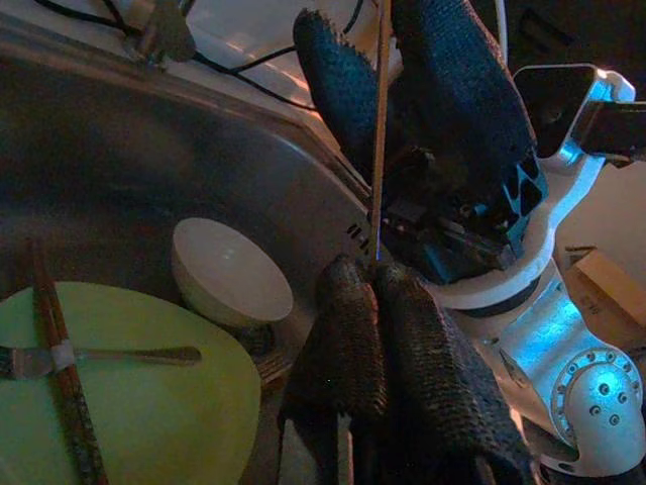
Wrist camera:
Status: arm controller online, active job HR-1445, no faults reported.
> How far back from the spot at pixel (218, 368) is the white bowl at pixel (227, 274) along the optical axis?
0.085 meters
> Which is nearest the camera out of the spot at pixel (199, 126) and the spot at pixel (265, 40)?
the spot at pixel (199, 126)
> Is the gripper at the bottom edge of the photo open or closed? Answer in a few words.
Closed, around a thin stick
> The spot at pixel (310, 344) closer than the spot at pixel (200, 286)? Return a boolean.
true
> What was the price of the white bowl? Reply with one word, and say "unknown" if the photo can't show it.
Unknown
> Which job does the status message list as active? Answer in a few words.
HR-1445
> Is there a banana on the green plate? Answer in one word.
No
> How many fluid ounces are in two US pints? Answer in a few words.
32 fluid ounces
